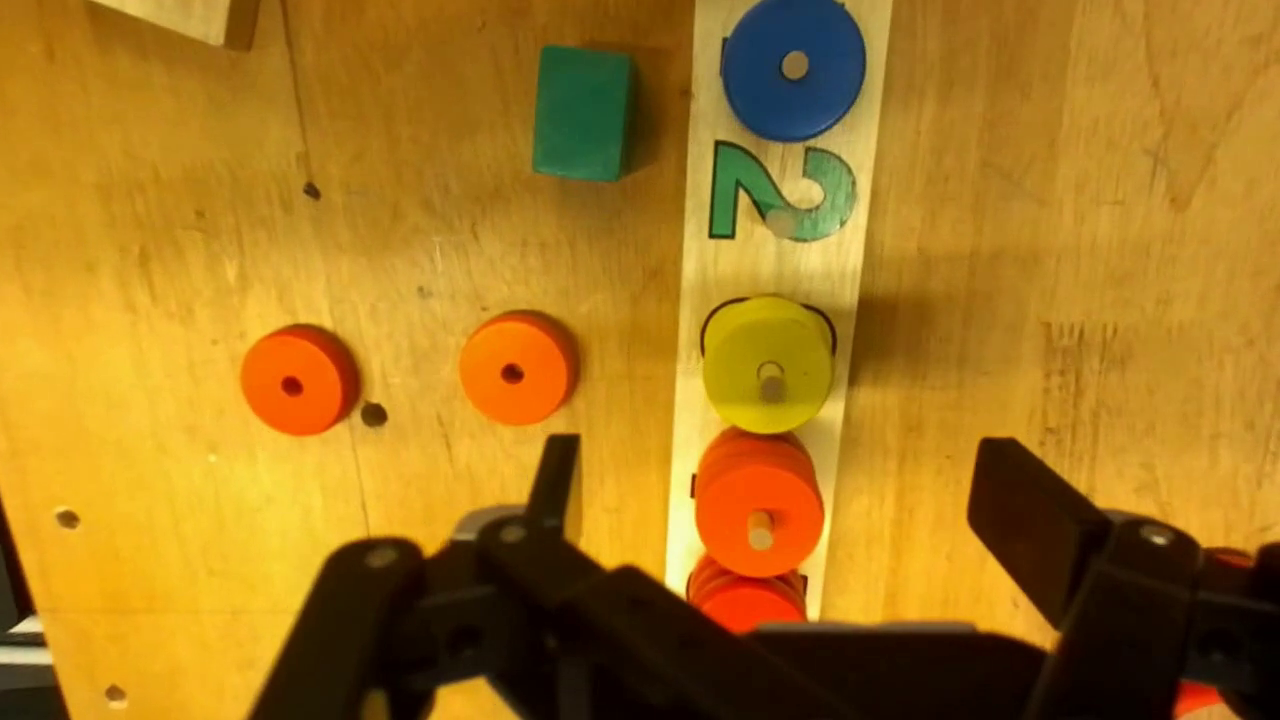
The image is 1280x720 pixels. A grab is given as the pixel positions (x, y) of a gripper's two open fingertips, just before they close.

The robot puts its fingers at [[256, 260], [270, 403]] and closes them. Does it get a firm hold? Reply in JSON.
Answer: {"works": false, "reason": "finger_hits_object"}

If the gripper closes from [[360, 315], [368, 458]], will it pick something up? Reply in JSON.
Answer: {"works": false, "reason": "slips"}

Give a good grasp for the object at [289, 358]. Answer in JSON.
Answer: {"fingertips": [[252, 305], [357, 447]]}

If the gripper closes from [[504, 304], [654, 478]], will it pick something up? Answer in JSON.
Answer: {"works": false, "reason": "blocked"}

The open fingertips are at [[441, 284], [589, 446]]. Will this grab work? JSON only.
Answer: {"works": true}

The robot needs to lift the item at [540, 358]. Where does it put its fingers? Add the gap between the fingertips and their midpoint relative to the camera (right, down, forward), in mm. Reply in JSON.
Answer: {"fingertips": [[448, 311], [591, 419]], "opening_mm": 59, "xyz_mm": [-40, 1, 243]}

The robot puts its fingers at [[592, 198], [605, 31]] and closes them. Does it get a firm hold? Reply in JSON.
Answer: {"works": true}

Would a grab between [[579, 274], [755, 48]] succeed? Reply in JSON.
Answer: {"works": false, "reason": "slips"}

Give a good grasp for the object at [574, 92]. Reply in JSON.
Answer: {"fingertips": [[513, 112], [671, 123]]}

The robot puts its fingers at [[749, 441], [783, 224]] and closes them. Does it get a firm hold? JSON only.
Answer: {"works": false, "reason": "blocked"}

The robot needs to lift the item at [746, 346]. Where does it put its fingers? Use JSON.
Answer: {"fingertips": [[646, 364], [890, 327]]}

